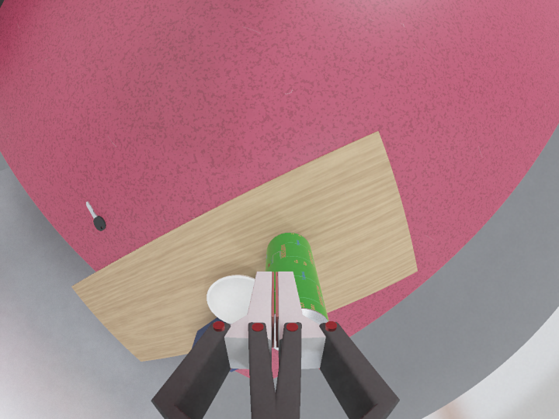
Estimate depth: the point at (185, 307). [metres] 0.331 m
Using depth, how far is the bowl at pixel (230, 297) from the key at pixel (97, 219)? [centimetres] 21.7 cm
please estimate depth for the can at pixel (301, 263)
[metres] 0.225 m
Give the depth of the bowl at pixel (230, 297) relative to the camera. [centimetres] 31.8 cm
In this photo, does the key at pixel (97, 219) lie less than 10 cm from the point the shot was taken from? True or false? false
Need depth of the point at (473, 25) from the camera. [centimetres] 19.3 cm
